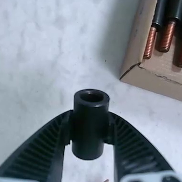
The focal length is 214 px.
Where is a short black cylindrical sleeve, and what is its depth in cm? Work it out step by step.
Position in the image: (90, 138)
Endpoints: (89, 159), (90, 89)
Apparent size = √((90 − 89)² + (159 − 89)²) = 70 px
Real size ≈ 4.2 cm
Depth = focal length × real size / apparent size = 214 × 4.2 / 70 = 12.8 cm
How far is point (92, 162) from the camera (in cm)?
18.0
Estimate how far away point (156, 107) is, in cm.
20.0
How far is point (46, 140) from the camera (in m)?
0.103
